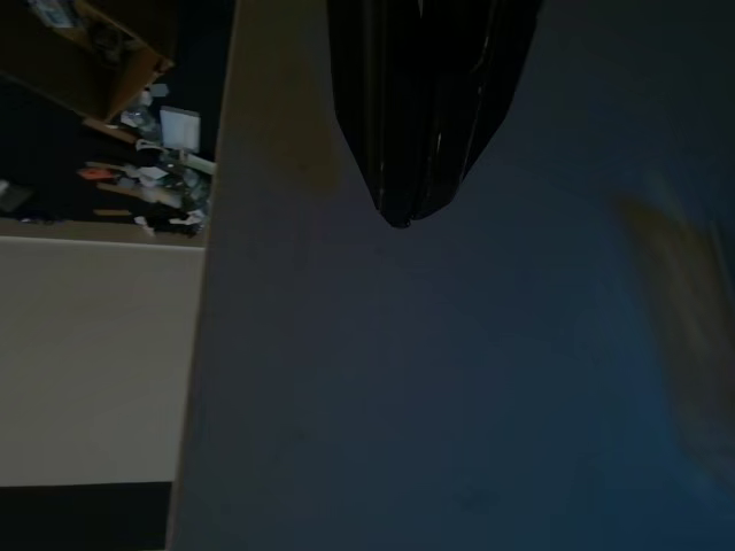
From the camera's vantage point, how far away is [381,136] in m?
0.074

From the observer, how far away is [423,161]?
80 mm

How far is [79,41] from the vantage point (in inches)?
38.14

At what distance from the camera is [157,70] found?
0.879m

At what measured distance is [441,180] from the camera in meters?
0.089

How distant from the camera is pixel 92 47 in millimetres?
966

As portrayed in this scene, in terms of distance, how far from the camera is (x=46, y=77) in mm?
928

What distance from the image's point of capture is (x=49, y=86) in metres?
0.931

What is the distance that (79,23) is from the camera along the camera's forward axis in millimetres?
932
